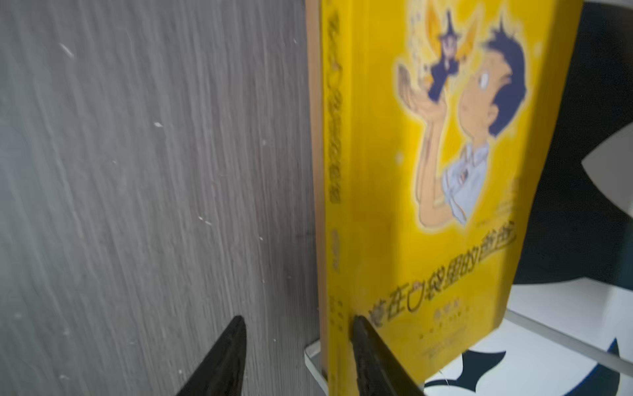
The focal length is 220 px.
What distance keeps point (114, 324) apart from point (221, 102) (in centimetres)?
13.6

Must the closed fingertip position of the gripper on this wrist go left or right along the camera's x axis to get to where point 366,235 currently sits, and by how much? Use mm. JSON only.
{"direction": "right", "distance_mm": 27}

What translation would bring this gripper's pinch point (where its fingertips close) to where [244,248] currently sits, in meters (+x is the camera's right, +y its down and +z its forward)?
(-0.041, -0.018, 0.067)

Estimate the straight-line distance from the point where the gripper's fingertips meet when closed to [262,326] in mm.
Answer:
100

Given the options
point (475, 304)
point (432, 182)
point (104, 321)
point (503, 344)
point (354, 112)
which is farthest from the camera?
point (503, 344)

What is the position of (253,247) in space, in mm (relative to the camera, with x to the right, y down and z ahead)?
(-36, 33, 165)

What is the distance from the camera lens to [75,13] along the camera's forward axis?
0.329 ft

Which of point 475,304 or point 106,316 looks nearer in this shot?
point 106,316

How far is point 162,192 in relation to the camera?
0.424 ft

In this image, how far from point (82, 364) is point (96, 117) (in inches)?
4.95

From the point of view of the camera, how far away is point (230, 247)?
155 mm

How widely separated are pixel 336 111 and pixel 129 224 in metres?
0.125

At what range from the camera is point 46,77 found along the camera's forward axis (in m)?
0.099

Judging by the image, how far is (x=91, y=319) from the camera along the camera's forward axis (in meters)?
0.121

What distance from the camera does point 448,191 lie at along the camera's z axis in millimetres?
109

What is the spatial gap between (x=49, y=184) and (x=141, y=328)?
0.088m

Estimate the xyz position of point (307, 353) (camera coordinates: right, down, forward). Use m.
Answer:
(0.005, 0.131, 0.204)

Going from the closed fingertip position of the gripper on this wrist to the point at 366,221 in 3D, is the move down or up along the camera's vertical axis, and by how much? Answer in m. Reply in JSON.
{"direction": "up", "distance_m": 0.042}

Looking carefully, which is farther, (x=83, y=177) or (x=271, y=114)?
(x=271, y=114)

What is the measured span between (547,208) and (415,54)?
1.004 feet

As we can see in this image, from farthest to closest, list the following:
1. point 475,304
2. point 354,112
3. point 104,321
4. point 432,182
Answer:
point 475,304, point 104,321, point 432,182, point 354,112

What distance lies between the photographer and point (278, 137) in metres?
0.161

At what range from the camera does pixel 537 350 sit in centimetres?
28.5

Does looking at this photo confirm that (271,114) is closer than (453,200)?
No

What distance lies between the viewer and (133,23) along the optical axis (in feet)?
0.363

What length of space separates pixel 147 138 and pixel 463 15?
0.521ft

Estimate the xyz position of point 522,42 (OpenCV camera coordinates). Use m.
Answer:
(0.108, -0.073, 0.109)
